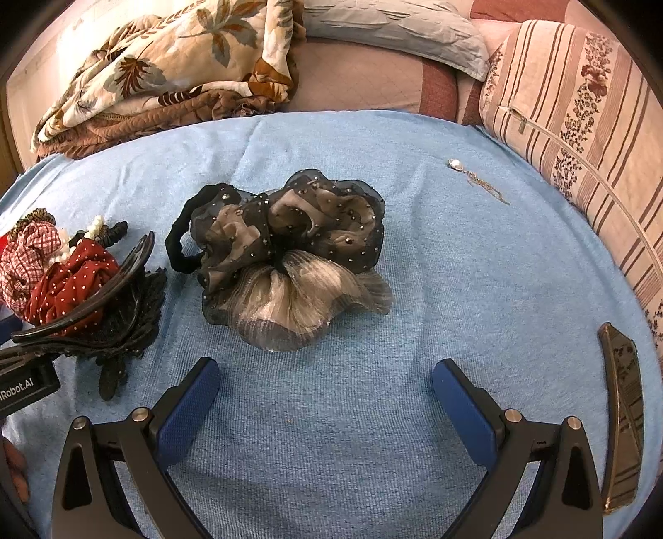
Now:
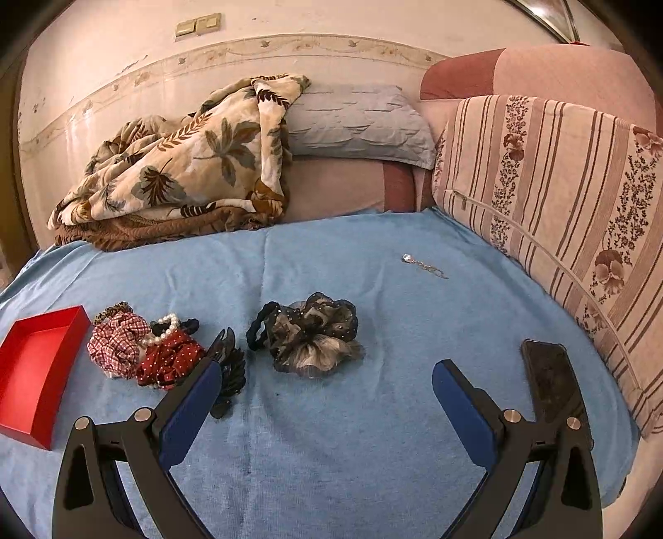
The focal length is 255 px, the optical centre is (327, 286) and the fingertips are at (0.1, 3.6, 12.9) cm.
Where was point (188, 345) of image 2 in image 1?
[92, 264]
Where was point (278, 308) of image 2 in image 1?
[224, 193]
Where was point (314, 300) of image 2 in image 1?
[302, 185]
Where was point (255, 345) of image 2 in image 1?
[186, 263]
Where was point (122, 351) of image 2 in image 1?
[19, 280]
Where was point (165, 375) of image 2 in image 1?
[47, 312]
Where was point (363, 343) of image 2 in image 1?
[389, 279]
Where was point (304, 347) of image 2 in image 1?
[263, 278]
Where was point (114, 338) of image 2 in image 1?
[13, 261]
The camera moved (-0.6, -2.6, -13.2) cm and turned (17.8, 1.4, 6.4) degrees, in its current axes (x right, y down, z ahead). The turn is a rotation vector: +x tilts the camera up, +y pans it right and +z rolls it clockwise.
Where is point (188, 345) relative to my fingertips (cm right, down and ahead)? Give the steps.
In image 1: (92, 264)
Lens distortion: too large to triangulate
Depth by eye ≈ 23.4 cm
Right of the camera ≈ -14.5 cm
Down from the camera ≈ 6.1 cm
Offset = (right, down, depth) - fingertips = (-14.5, 6.1, 23.4) - (0.1, 3.6, 12.9) = (-14.6, 2.5, 10.5) cm
Between the fingers? no
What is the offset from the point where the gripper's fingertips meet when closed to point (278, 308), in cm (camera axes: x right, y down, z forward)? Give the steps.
In image 1: (224, 193)
Lens distortion: noticeable, but triangulation still works here
Corrected for the turn = (224, 193) rotated by (-17.8, -1.4, -6.4) degrees = (217, 287)
Parallax in x = 217 - 278 = -61 px
Pixels from centre = 217 - 327 = -110 px
Depth = (focal length · move right - pixels from centre · move ahead) / parallax = (255 · (-0.6) - (-110) · (-13.2)) / (-61) = (-153 - 1452) / (-61) = -1605 / (-61) = 26.3 cm
Right of the camera = (x - centre x) · depth / focal length = (278 - 327) · 26.3 / 255 = -5.1 cm
Down from the camera = (y - centre y) · depth / focal length = (308 - 286) · 26.3 / 255 = 2.3 cm
Offset = (right, down, depth) - fingertips = (-5.1, 2.3, 26.3) - (0.1, 3.6, 12.9) = (-5.2, -1.3, 13.4) cm
Between the fingers? no
